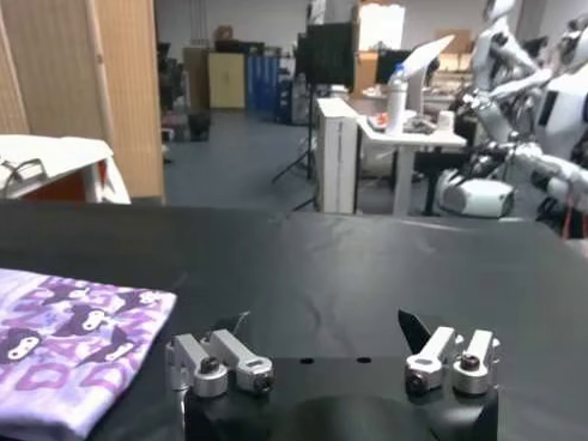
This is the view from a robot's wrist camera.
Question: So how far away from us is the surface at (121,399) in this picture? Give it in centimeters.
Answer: 34.6

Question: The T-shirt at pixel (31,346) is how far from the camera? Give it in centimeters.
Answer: 36.0

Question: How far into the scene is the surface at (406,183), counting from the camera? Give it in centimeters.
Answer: 162.4

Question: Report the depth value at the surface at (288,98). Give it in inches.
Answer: 267.6

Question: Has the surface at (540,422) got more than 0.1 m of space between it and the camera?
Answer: Yes.

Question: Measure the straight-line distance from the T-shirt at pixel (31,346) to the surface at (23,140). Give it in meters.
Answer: 1.159

